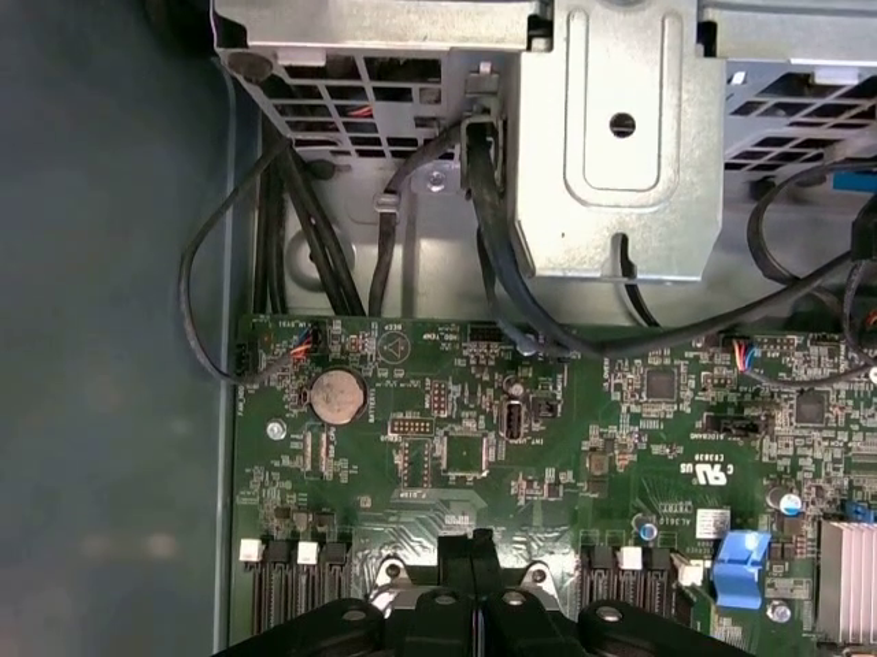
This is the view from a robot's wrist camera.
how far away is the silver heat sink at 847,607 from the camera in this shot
19.8 centimeters
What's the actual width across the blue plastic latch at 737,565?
1.9 centimeters
